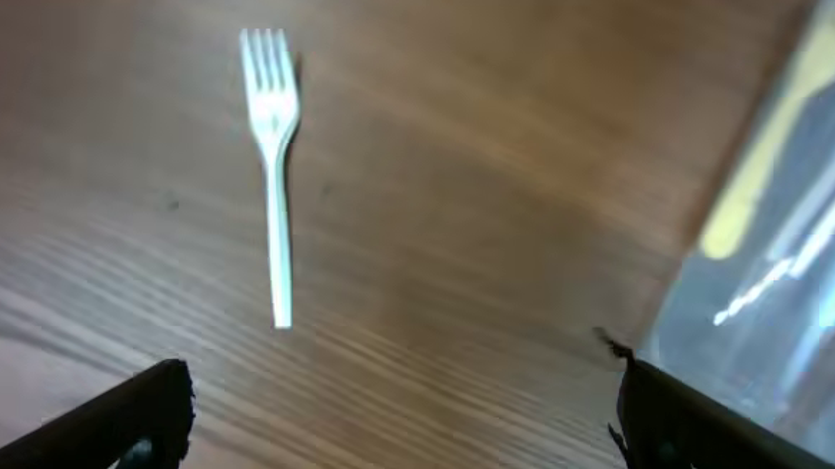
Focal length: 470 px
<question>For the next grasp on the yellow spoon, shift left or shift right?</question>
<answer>Right.</answer>
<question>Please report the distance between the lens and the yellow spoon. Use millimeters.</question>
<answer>Around 272mm.</answer>
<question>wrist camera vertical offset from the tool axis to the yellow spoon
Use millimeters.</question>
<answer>Up by 43mm.</answer>
